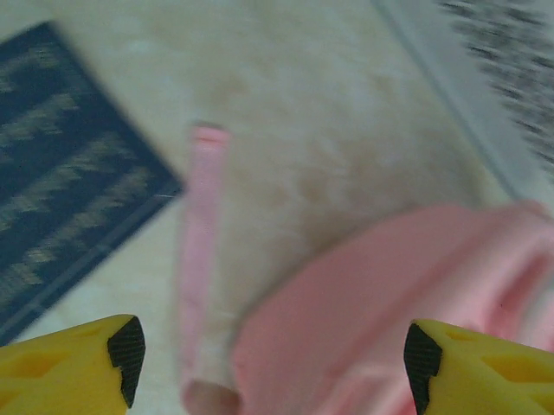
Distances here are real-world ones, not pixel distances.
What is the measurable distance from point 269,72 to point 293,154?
73 millimetres

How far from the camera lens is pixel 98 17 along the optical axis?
8.96 inches

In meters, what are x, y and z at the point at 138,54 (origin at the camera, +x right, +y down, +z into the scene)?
(-0.094, -0.111, 0.240)

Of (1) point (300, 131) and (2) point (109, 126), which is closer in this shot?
(2) point (109, 126)

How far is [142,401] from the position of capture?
23.5cm

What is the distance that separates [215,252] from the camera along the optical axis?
26.4 cm

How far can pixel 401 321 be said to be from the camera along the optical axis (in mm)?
203

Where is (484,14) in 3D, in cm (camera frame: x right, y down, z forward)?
(21.3, -19.6, 33.7)

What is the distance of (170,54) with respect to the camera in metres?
0.25

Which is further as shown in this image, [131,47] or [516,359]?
[131,47]

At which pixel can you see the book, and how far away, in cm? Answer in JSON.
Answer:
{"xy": [61, 199], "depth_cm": 20.8}

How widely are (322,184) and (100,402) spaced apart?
10.49 inches

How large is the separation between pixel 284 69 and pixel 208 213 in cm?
14.6

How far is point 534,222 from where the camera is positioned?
25.0cm

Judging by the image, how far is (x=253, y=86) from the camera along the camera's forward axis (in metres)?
0.28

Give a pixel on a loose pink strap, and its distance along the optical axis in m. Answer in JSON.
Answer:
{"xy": [201, 260], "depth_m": 0.259}

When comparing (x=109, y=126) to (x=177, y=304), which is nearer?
(x=109, y=126)

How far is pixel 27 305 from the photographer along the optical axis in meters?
0.20

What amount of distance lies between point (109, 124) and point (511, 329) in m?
0.30
